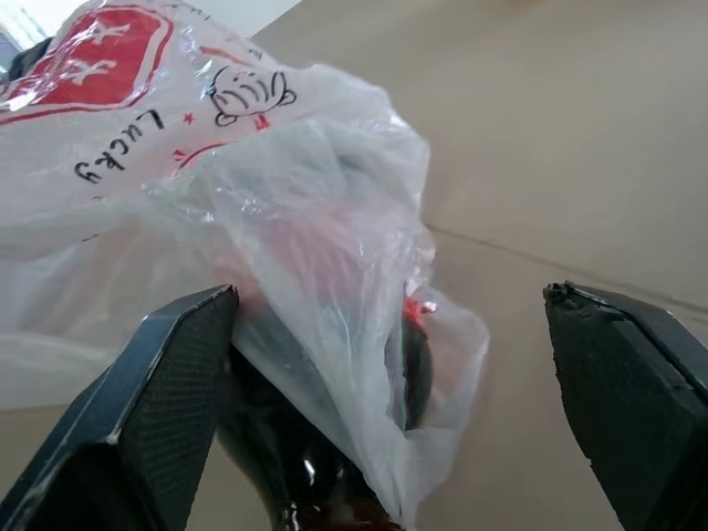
From the camera's viewpoint, is point (x=68, y=187) closer in than point (x=52, y=61)?
yes
Give the pixel coordinates of the dark bottle. (Use "null" if it's out of view.)
(x=321, y=441)
